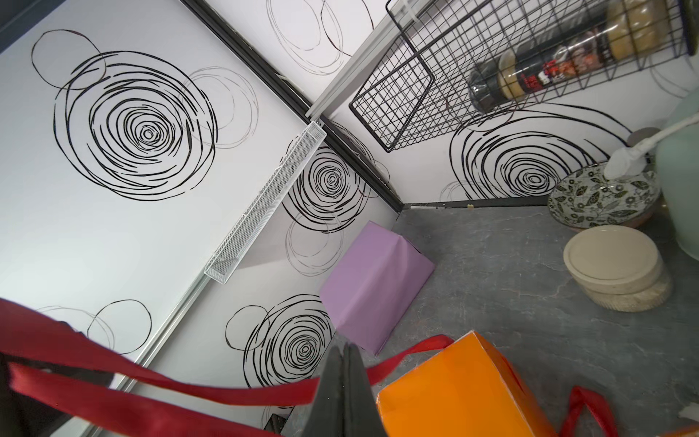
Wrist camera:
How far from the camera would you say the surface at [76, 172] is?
Approx. 53.2 centimeters
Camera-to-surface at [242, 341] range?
Approx. 68.4 centimeters
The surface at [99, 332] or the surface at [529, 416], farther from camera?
The surface at [99, 332]
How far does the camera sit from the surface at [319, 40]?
Approx. 52.5 centimeters
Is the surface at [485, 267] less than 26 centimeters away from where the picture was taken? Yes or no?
No
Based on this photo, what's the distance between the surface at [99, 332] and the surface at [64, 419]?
Approx. 54.2 centimeters
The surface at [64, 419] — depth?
Approx. 16.3 centimeters
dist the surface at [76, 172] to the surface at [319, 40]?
Approx. 59.4 centimeters
